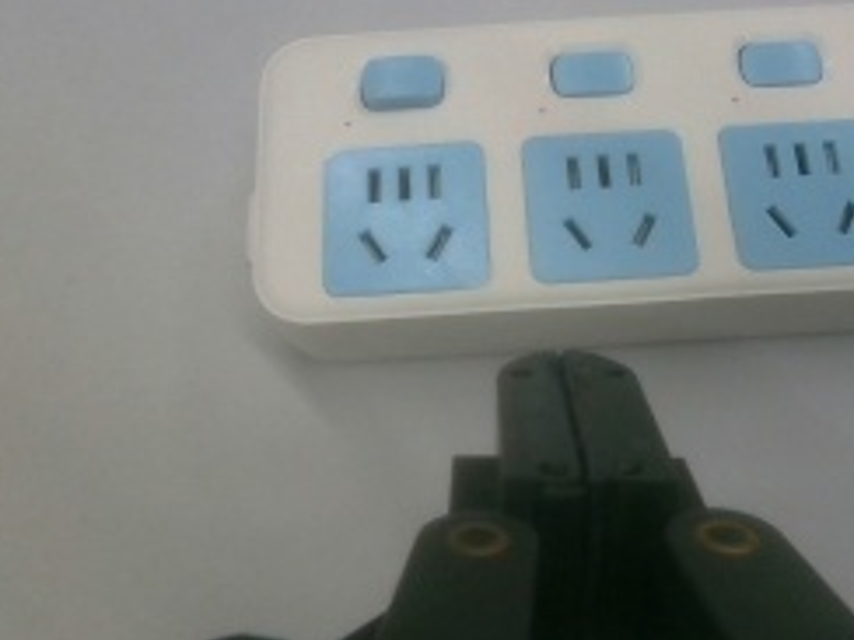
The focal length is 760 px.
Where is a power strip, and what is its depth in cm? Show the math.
Pixel: (628, 103)
Edges: (637, 18), (658, 336)
Size in the image = sqrt((658 - 637)^2 + (336 - 18)^2) = 319 px
True size ≈ 7.3 cm
Distance = focal length * true size / size in the image = 760 * 7.3 / 319 = 17.4 cm
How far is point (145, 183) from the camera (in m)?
0.195
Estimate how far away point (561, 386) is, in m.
0.108
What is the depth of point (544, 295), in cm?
15.3
